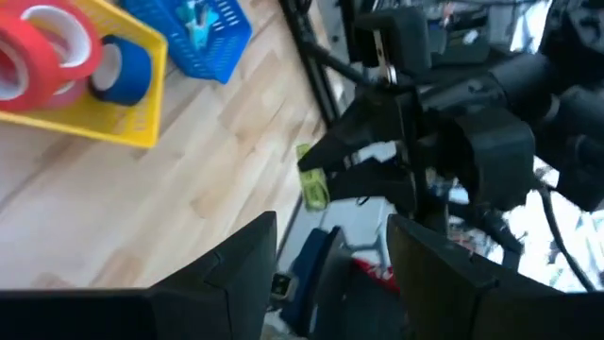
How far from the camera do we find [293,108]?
64.9 cm

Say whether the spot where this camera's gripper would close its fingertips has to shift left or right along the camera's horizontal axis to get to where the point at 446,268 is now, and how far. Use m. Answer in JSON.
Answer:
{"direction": "right", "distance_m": 0.022}

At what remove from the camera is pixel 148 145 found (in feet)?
0.93

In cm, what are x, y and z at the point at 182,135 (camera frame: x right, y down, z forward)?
(-15.6, -4.8, 38.9)

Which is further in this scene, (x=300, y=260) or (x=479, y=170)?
(x=300, y=260)

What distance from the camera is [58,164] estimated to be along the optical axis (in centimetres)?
26.7

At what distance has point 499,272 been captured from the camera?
6.4 cm

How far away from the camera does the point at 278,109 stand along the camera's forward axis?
595 millimetres

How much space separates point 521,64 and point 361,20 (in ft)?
0.42

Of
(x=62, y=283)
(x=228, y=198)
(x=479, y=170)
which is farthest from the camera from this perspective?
(x=228, y=198)

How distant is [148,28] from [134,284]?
0.865 ft

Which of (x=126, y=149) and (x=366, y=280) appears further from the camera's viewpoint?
(x=366, y=280)

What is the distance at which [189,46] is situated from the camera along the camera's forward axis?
13.61 inches

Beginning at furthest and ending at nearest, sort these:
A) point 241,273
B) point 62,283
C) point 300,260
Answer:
1. point 300,260
2. point 62,283
3. point 241,273

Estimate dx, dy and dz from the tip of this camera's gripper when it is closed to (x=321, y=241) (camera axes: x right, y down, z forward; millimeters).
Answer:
(70, 307, 1357)

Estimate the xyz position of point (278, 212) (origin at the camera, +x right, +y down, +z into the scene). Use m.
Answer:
(-0.050, 0.077, 0.592)

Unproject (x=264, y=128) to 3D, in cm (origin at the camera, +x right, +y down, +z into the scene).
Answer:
(-7.2, -8.0, 55.2)

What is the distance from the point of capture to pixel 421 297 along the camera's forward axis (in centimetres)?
8.1

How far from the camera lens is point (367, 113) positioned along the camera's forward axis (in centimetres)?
22.4

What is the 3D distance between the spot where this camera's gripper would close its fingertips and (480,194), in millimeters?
124

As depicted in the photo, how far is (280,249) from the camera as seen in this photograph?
598mm

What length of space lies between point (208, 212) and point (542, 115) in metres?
0.38

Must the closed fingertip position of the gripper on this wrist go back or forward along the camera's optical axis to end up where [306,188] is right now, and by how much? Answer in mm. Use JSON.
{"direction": "forward", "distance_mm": 107}

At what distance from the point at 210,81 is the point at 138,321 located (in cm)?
44.0

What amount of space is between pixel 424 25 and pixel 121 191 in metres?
0.32

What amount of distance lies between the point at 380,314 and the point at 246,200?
1360mm

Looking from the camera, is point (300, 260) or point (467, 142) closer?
point (467, 142)
